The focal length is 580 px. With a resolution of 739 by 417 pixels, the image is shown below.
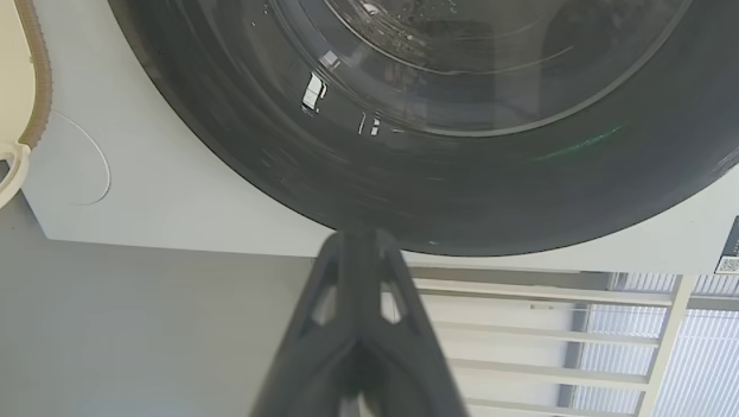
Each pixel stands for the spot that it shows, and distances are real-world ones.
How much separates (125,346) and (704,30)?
72.8cm

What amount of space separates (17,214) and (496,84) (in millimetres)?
472

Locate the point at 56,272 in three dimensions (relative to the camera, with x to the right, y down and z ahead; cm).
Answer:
(-33.4, 6.8, 63.1)

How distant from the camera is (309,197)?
42.8 centimetres

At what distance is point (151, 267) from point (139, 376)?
14.2 centimetres

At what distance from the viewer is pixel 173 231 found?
541mm

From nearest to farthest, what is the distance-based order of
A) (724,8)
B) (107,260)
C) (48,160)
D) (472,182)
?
(724,8) < (472,182) < (48,160) < (107,260)

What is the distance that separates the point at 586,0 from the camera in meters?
0.36

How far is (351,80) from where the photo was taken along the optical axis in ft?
1.37

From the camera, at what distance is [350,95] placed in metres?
0.42

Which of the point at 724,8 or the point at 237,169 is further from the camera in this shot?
the point at 237,169

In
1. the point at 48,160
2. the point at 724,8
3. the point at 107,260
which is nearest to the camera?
the point at 724,8

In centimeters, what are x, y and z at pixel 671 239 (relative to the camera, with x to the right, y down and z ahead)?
(23.6, 2.4, 45.7)

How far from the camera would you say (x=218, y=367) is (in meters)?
1.05

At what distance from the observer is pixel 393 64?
42.0cm

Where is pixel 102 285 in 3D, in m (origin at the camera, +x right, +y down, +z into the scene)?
(-0.320, 0.092, 0.714)

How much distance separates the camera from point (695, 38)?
1.133ft

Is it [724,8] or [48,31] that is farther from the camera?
[48,31]

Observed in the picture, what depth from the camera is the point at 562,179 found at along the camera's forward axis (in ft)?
1.32

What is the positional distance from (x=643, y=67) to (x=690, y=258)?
0.18m

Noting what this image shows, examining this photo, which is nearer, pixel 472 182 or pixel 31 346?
pixel 472 182

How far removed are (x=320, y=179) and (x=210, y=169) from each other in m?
0.12

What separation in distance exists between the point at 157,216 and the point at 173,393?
0.47 metres
